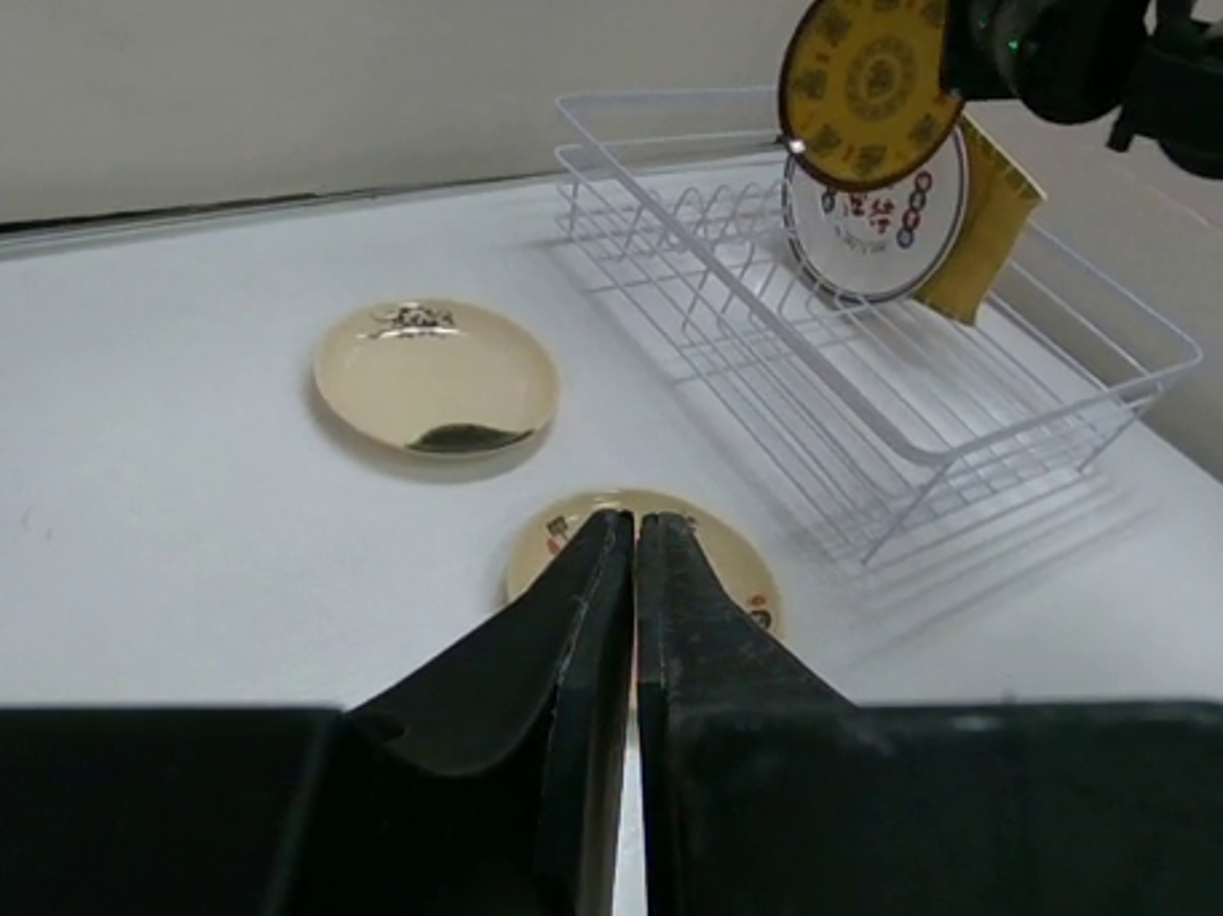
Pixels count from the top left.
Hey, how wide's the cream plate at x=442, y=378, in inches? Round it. 6 inches
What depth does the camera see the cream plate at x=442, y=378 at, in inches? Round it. 26 inches
